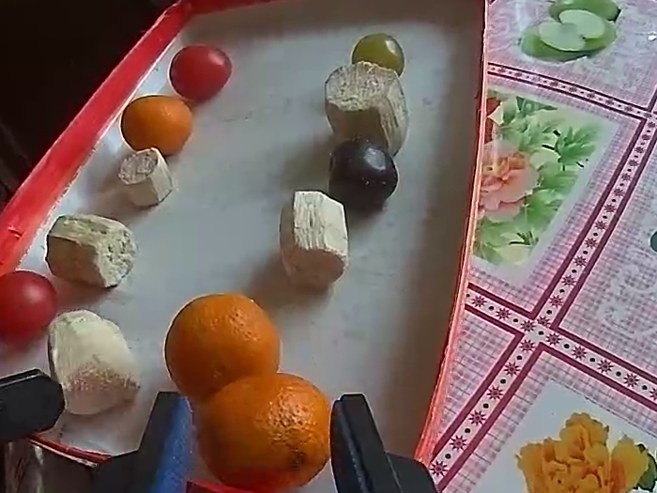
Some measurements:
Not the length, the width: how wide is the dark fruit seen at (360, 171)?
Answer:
2.5 centimeters
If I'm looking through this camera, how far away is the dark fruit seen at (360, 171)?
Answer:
20.7 centimeters
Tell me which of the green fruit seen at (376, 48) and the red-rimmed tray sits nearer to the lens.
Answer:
the red-rimmed tray
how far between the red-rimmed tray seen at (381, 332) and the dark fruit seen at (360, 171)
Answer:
6.1 centimeters
